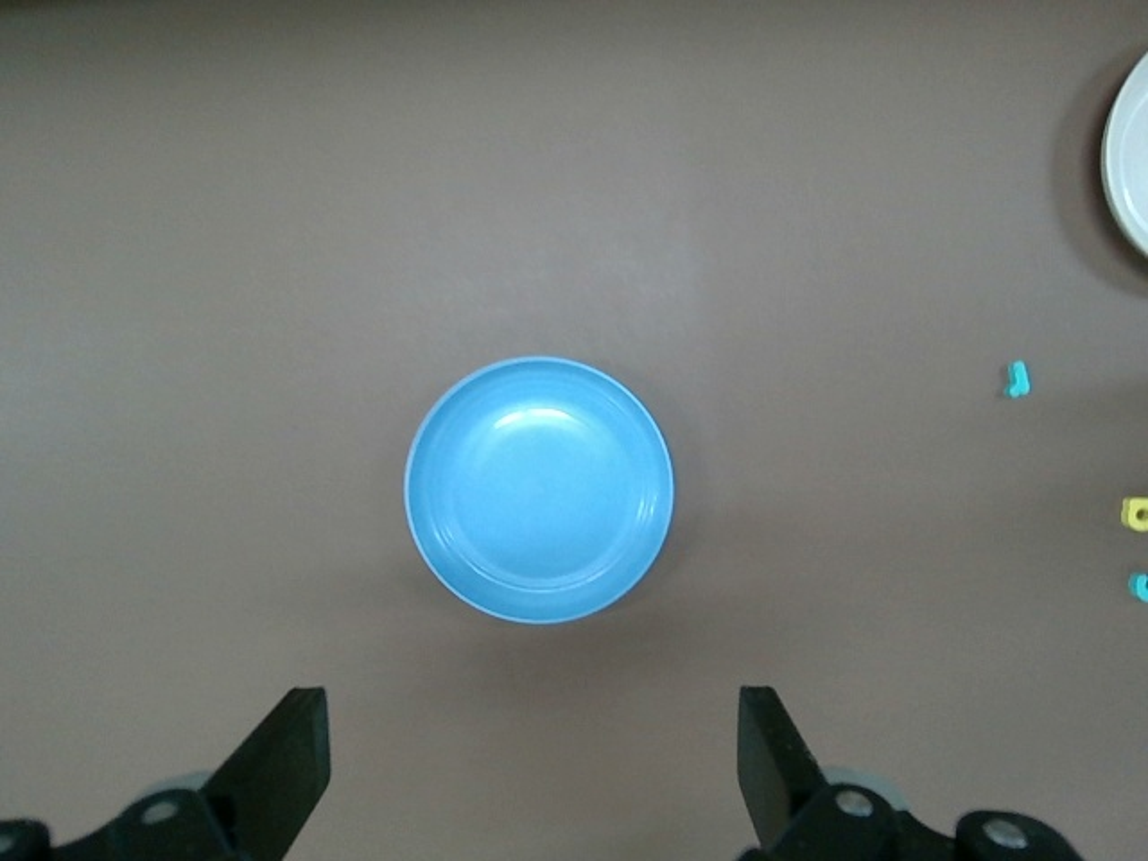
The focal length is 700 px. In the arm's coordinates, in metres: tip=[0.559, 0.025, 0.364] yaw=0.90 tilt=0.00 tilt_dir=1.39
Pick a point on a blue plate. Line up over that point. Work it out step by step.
Blue plate: pixel (540, 474)
Going straight down, the gripper lands at: (565, 479)
Offset right in the image ~ -0.018 m
Offset up in the image ~ 0.004 m
Image right, in the arm's axes = (cos(yaw), sin(yaw)) = (cos(0.90), sin(0.90)) = (0.622, 0.783)
Image up, in the arm's axes = (-sin(yaw), cos(yaw)) = (-0.783, 0.622)
Move = offset right * image right + offset up * image up = -0.018 * (0.622, 0.783) + 0.004 * (-0.783, 0.622) = (-0.014, -0.012) m
Goal = tip + move = (0.559, 0.025) + (-0.014, -0.012) = (0.545, 0.013) m
Distance to move = sqrt((-0.014)**2 + (-0.012)**2) = 0.018 m
Lined up to begin with (within 0.02 m)? 0.018 < 0.02, so yes
